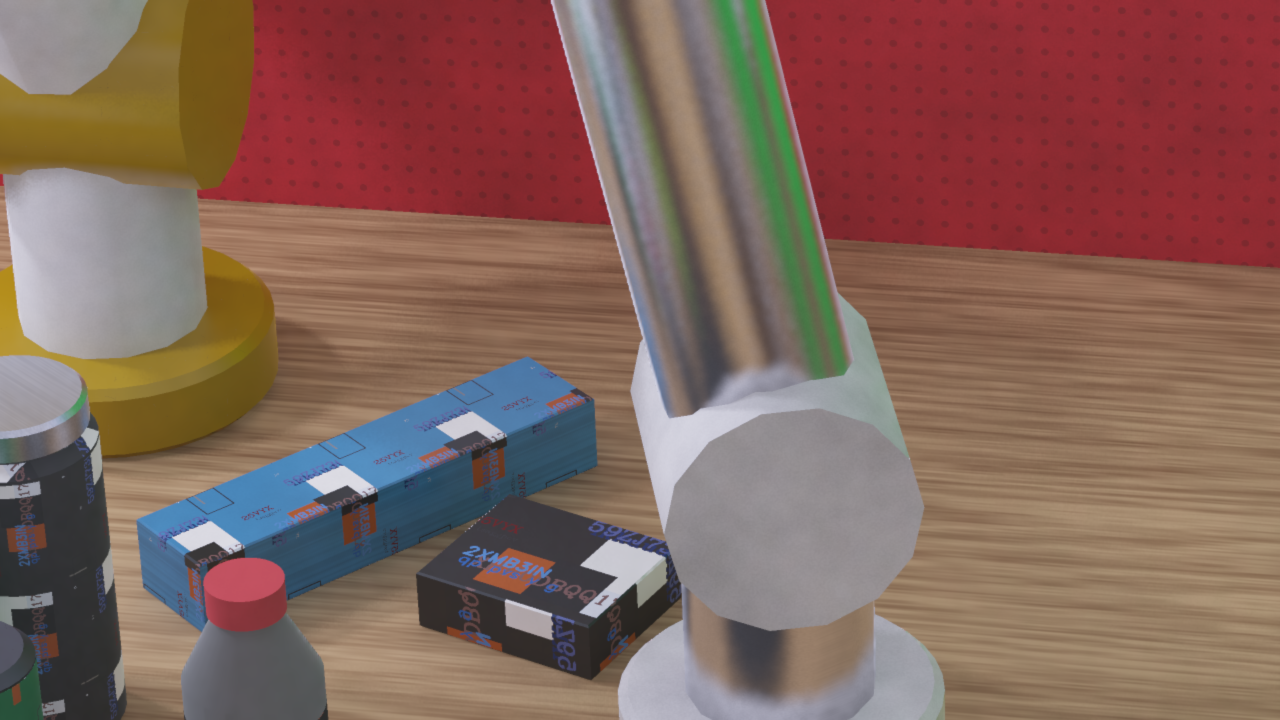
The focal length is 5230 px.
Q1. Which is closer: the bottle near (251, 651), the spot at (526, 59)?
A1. The bottle near (251, 651)

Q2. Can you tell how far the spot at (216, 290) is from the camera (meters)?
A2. 2.32 metres

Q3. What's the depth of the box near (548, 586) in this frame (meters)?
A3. 2.12 metres

